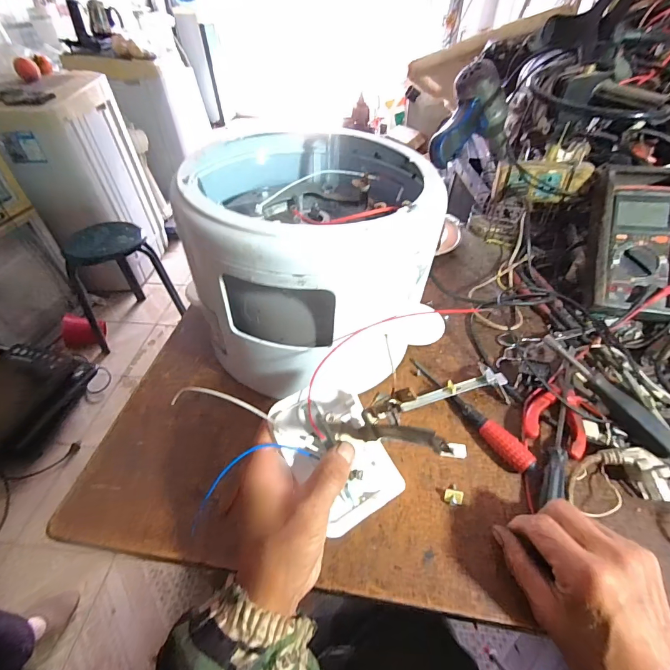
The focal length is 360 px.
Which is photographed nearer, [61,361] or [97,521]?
[97,521]

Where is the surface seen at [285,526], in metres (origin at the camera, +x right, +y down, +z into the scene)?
(-0.033, 0.130, 0.243)

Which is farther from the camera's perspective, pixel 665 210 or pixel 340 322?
pixel 665 210

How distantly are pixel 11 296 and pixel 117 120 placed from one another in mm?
832

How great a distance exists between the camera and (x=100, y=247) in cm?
129.5

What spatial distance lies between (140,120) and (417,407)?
2.128 meters

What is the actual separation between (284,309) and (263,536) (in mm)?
181

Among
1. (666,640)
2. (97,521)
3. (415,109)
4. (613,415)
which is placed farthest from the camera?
(415,109)

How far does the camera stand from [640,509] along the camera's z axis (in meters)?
0.336

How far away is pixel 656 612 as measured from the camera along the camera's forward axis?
0.786 feet

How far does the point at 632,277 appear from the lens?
490mm

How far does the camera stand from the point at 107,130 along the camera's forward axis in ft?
4.744

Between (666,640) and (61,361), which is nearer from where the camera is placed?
(666,640)

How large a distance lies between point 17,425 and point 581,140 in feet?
5.221

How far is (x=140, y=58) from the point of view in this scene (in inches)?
66.13

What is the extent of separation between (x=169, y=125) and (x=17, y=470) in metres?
1.704

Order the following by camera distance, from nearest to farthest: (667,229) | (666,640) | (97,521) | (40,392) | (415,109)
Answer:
1. (666,640)
2. (97,521)
3. (667,229)
4. (40,392)
5. (415,109)

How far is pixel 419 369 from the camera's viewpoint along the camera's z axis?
43.5 centimetres

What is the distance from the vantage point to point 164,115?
184.9cm

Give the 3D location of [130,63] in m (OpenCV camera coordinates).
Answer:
(-0.948, -1.258, 1.659)

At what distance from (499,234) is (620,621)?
565 mm

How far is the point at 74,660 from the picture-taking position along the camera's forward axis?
2.699 feet

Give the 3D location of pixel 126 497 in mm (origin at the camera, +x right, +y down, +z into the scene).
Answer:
(-187, 146, 322)
